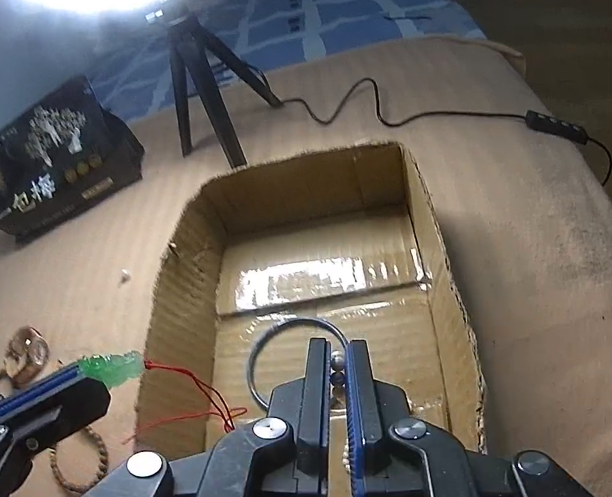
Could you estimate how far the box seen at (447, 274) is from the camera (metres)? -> 0.202 m
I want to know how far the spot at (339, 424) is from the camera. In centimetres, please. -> 23.0 cm
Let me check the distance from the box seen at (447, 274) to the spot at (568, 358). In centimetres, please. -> 10.6 cm
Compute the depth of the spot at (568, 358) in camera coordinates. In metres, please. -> 0.207 m
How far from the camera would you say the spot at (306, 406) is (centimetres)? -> 9.0 cm
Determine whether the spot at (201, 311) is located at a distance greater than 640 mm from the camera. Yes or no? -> no
